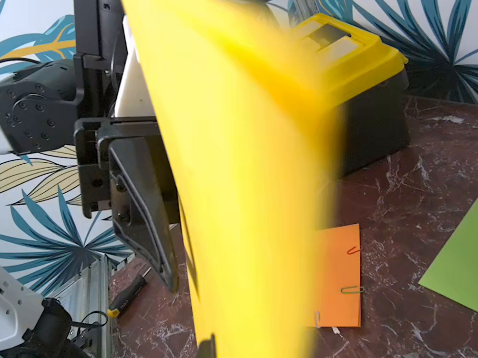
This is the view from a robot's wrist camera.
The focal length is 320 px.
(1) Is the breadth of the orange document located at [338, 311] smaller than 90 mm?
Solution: yes
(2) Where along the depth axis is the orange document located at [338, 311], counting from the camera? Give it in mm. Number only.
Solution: 390
